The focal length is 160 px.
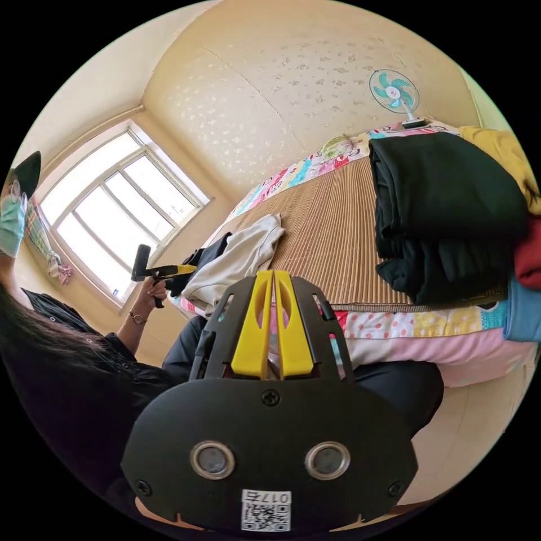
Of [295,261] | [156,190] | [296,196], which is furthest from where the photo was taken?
[156,190]

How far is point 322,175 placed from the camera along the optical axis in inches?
34.43

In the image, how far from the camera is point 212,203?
224.5cm

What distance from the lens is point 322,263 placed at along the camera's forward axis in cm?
41.2

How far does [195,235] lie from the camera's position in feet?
6.76

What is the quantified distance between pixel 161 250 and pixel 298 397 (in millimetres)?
2249

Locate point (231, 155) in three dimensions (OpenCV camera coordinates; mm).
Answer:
(-503, -1646, 1797)

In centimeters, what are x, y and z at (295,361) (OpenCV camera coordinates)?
(1.1, 3.7, 6.2)

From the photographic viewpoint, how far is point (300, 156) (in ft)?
5.07

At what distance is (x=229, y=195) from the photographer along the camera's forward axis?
7.908 feet

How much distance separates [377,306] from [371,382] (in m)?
0.14

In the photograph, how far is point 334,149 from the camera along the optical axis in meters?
1.02

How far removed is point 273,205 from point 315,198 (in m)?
0.38

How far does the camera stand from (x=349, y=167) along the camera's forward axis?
70.8 centimetres

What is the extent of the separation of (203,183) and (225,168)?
0.43m

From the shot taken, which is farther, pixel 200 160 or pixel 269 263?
pixel 200 160

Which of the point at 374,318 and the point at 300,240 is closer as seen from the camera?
the point at 374,318

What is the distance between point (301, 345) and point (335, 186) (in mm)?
824

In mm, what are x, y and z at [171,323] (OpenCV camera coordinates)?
(-1334, 663, 1883)

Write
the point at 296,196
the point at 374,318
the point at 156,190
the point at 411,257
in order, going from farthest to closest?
the point at 156,190 > the point at 296,196 > the point at 374,318 > the point at 411,257

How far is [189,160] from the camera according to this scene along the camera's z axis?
1.92m

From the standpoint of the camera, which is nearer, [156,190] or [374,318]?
[374,318]

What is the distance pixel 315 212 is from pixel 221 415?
0.68 meters
